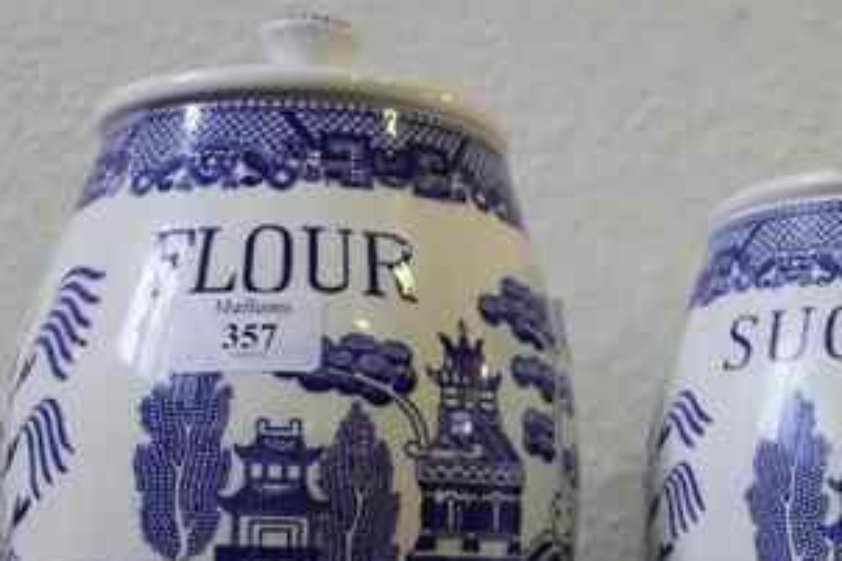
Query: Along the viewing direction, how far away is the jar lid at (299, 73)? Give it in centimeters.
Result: Estimated at 94 cm.
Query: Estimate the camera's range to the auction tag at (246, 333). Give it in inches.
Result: About 36 in from the camera.
